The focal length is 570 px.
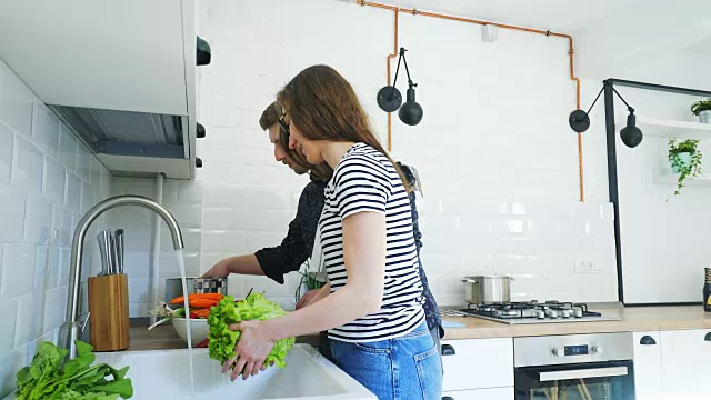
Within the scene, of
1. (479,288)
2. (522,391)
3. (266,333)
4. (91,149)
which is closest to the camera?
(266,333)

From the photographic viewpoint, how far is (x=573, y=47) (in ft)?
10.5

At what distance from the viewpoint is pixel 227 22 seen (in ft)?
8.60

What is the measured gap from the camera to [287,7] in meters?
2.72

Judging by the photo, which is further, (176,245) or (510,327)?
(510,327)

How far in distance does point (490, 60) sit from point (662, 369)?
171 centimetres

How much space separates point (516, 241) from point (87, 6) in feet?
8.32

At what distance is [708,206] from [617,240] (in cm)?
71

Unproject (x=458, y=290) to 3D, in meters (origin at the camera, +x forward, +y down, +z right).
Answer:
(2.82, 0.45, 0.51)

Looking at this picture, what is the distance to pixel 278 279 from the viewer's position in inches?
78.9

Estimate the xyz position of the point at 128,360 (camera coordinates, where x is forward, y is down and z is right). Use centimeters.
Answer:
(141, 40, -57)

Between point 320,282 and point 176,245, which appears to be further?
point 320,282

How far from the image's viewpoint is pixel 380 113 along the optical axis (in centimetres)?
281

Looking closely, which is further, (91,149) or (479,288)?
(479,288)

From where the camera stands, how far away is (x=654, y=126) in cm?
307

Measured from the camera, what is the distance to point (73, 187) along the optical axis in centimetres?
150

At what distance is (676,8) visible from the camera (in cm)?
267

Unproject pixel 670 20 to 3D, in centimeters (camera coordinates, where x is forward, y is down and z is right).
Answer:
(271, -86, 151)

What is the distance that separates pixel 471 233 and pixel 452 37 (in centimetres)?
105

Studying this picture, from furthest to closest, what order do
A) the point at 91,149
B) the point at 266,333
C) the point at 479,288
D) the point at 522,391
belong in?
the point at 479,288, the point at 522,391, the point at 91,149, the point at 266,333

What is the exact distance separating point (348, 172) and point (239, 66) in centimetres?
166

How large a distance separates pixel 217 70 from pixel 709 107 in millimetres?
2735

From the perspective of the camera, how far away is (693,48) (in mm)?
3334
